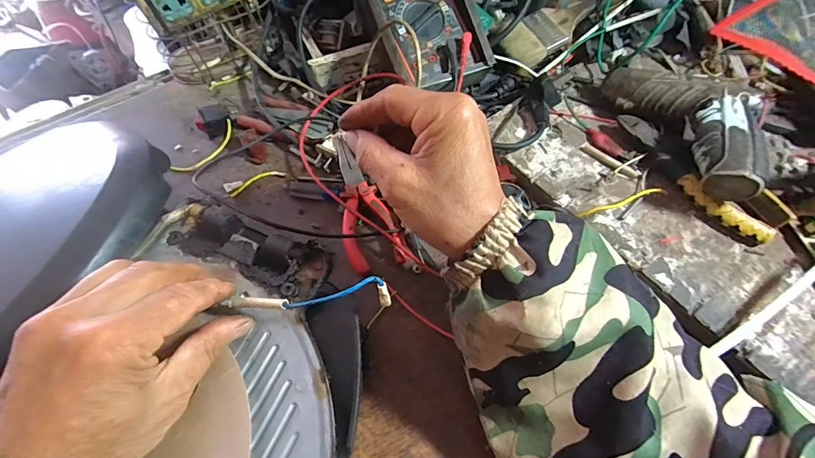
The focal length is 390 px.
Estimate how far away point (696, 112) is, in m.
0.337
